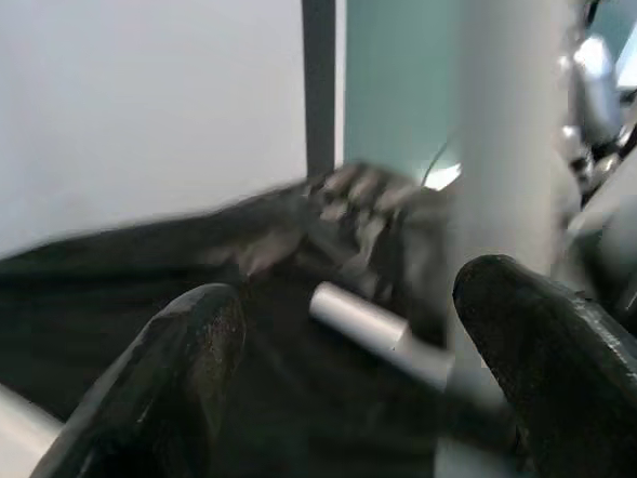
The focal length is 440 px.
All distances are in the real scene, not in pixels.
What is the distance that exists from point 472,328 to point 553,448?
3.2cm

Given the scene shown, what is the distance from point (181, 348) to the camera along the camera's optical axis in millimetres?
68

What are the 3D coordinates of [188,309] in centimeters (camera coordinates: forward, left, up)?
(7.8, 2.3, -1.3)

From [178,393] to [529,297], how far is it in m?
0.060

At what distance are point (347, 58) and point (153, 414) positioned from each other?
827 mm

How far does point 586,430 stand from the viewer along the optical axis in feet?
0.206

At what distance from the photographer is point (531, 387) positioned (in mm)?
75

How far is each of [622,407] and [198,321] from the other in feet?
0.210

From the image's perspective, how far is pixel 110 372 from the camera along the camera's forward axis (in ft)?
0.207

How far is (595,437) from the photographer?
0.061 meters

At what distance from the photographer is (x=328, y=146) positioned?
0.809 meters

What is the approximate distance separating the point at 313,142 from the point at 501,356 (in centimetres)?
72.8

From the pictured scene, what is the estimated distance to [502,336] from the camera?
8.5 centimetres

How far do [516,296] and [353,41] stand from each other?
0.807 metres

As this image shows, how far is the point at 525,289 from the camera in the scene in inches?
3.12

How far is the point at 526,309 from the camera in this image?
77mm

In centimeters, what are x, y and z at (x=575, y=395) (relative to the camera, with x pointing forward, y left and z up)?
(6.4, -3.8, -2.3)

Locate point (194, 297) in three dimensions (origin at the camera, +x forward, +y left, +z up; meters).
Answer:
(0.085, 0.024, -0.012)
